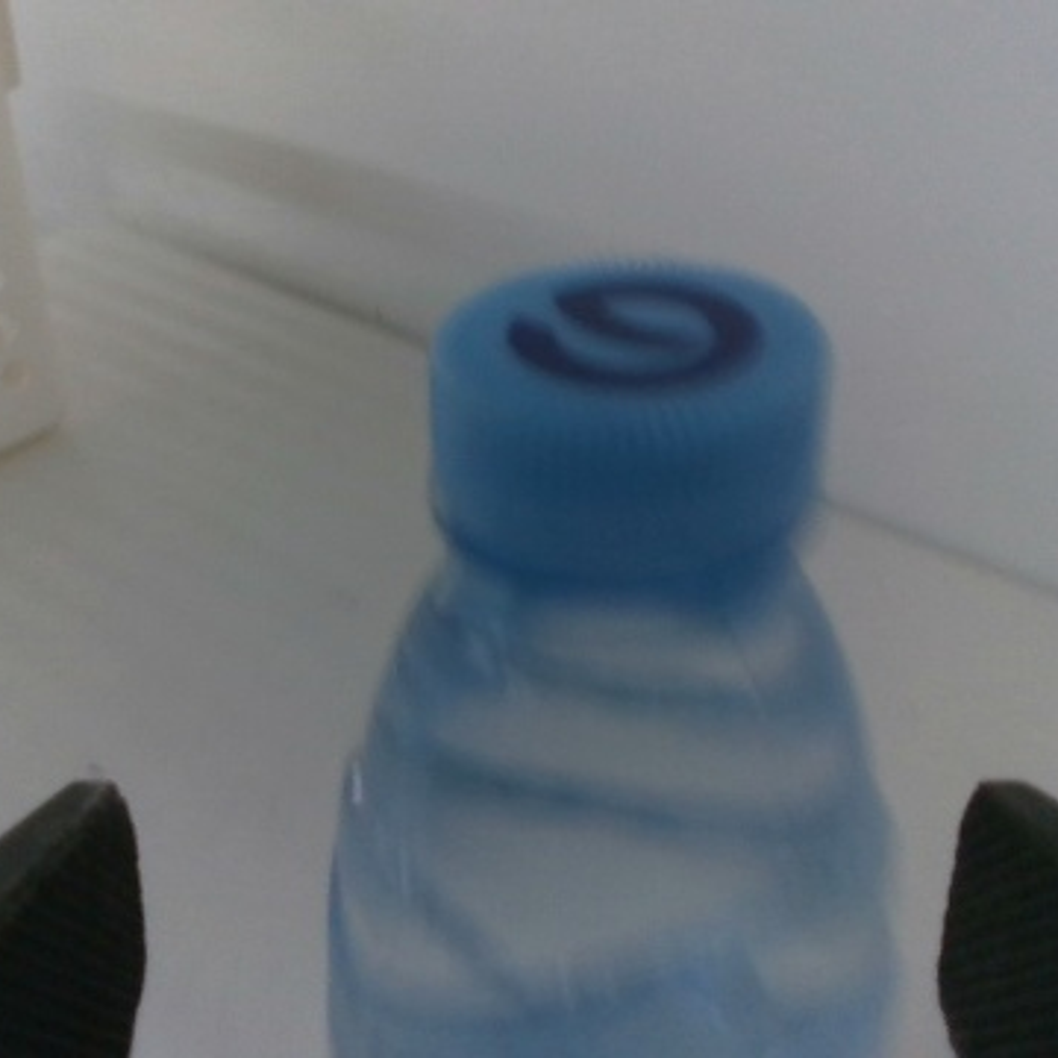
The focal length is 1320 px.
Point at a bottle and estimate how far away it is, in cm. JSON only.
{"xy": [606, 883], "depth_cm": 26.6}
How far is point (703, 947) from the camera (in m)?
0.25
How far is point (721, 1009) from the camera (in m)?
0.24
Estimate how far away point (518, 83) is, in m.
0.38
